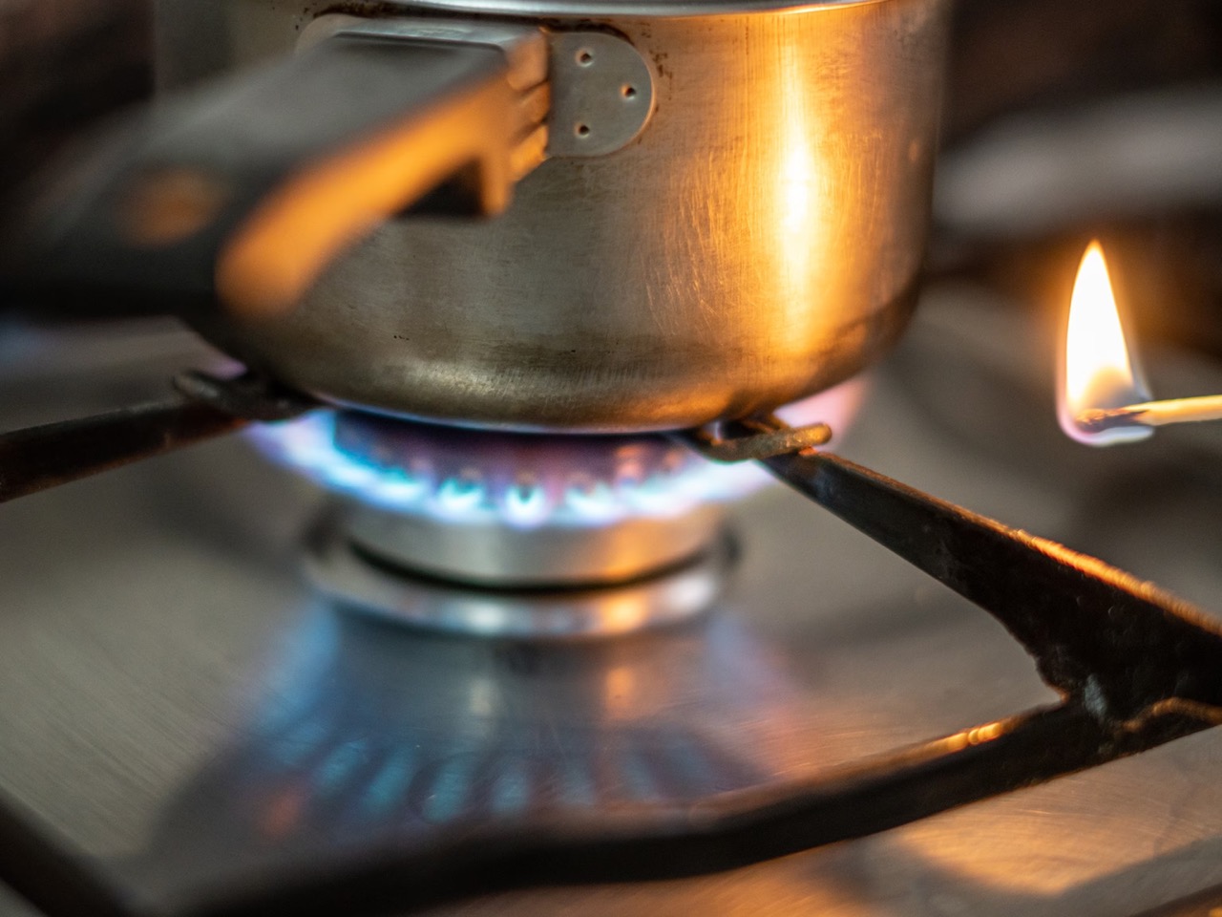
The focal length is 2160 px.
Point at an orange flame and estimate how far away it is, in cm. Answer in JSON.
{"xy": [1096, 356], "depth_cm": 34.2}
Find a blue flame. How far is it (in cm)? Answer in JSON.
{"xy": [498, 496], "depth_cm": 36.2}
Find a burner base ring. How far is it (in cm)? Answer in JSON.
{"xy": [515, 604], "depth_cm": 37.6}
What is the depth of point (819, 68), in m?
0.32
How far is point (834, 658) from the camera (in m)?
0.36
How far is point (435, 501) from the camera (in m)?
0.36
